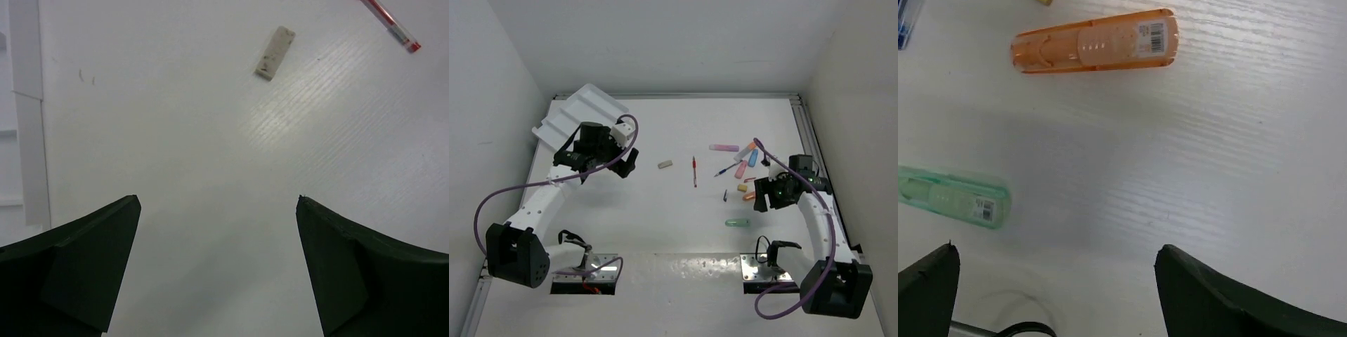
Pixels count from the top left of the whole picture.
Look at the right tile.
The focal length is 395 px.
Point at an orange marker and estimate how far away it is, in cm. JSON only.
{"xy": [1094, 43], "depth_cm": 19.8}
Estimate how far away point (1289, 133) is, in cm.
20.8
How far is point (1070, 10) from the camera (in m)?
0.202
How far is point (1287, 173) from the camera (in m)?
0.216
